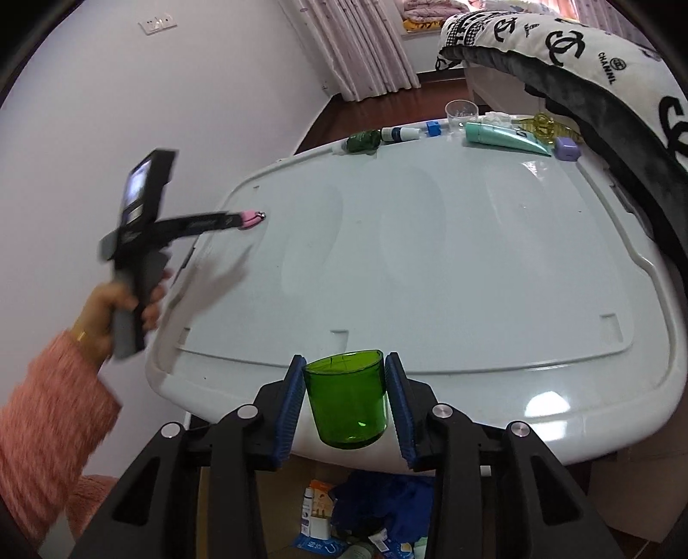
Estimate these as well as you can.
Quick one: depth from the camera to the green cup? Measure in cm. 10.4
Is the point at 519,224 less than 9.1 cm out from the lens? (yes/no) no
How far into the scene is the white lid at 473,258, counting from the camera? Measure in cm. 20.4
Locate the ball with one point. no ball in this image
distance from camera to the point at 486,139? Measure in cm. 26.1
